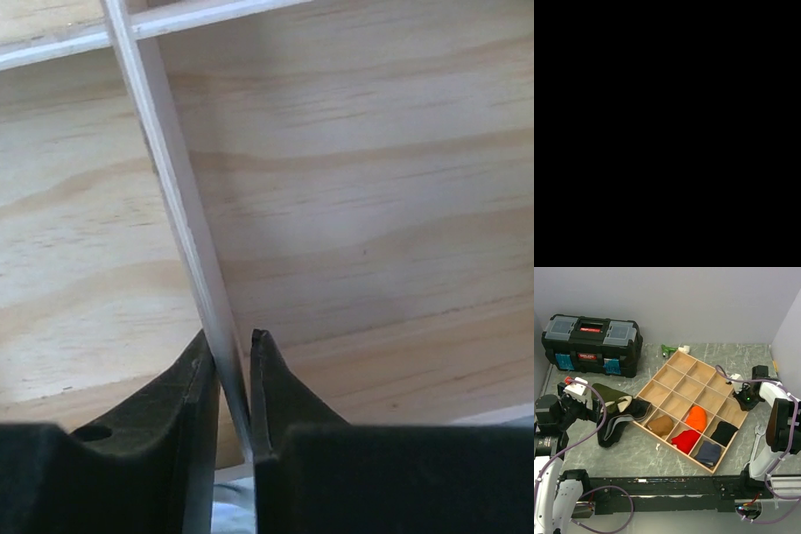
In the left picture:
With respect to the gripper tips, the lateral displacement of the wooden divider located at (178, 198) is 1.1 centimeters to the left.
